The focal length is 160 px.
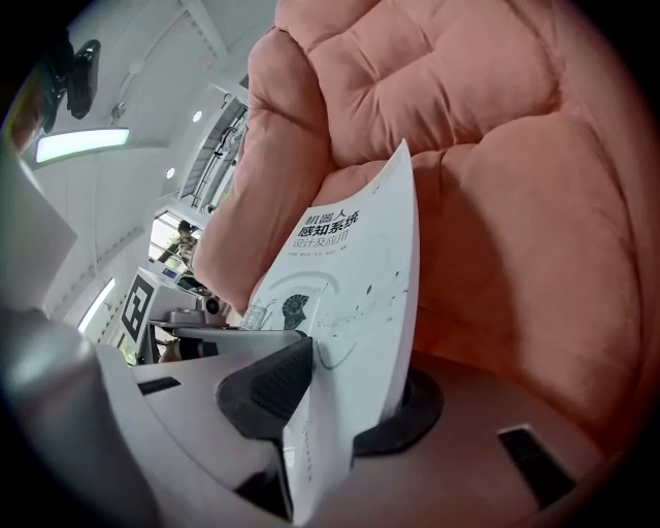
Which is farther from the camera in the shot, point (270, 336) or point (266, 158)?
point (266, 158)

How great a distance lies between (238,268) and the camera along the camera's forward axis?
24.8 centimetres

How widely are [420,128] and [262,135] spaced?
27.4 centimetres

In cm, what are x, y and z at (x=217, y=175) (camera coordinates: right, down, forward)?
(-191.4, -142.8, 206.6)

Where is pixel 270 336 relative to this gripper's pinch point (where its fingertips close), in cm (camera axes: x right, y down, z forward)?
(-4.0, 0.5, 0.2)

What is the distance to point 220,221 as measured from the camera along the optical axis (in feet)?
0.770

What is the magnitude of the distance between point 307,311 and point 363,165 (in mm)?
234

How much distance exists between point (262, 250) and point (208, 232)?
0.110 m

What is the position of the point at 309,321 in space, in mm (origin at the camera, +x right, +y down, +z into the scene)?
(-18, 50, 123)

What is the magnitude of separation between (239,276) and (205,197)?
10.325 ft

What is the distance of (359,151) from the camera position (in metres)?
0.227

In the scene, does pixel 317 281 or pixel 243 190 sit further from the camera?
pixel 243 190

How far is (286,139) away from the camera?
0.244m

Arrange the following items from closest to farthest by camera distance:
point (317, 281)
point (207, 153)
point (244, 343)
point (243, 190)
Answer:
point (244, 343) < point (317, 281) < point (243, 190) < point (207, 153)

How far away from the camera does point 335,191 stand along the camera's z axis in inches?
9.54

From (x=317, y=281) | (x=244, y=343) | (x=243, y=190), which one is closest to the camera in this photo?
(x=244, y=343)

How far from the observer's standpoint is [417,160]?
163 mm

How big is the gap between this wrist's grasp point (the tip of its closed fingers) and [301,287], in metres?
0.052

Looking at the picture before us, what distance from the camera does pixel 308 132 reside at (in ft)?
0.841

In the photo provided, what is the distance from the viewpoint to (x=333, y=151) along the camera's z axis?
265 millimetres

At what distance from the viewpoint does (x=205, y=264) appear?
0.240 m

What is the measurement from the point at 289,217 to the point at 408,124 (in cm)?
23.2

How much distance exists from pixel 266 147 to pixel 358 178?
0.182 meters

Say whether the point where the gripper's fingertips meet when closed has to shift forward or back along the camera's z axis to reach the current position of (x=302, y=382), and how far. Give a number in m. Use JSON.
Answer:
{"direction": "back", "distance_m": 0.021}

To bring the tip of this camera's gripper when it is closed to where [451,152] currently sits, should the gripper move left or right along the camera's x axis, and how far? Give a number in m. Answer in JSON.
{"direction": "right", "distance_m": 0.145}

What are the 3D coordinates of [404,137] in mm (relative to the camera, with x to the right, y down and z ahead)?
(101, -171, 170)
